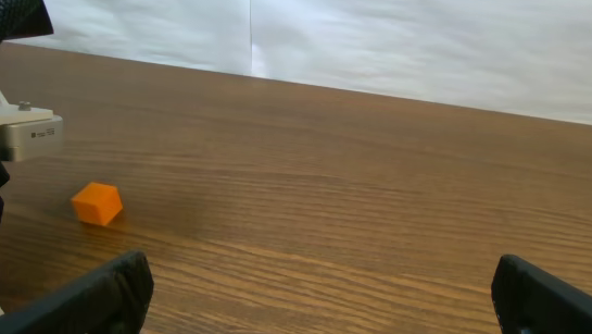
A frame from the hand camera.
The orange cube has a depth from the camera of 32 centimetres.
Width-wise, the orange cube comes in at 4 centimetres.
